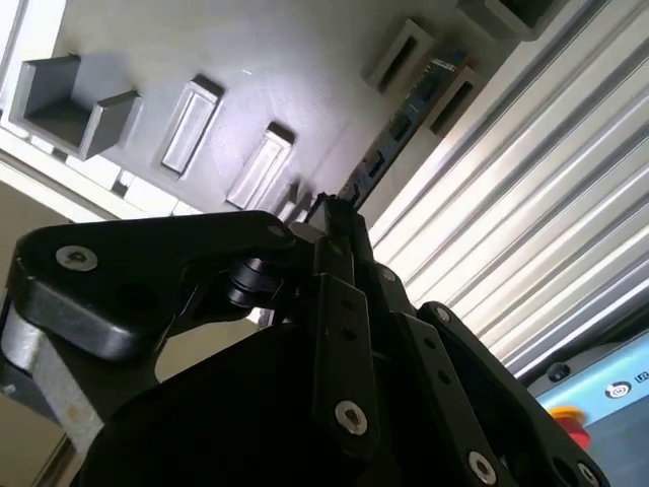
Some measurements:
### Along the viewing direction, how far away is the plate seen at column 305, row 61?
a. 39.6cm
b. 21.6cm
b

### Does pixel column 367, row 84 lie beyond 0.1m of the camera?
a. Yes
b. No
a

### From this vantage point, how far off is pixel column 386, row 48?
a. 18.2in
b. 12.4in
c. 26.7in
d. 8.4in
d

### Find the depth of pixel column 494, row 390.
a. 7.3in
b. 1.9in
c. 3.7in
c

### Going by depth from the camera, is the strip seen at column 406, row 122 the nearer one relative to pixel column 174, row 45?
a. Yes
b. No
a

